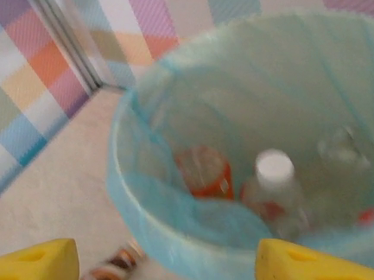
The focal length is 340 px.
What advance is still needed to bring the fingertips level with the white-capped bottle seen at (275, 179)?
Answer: 18.3 centimeters forward.
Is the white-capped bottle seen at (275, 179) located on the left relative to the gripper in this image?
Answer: nope
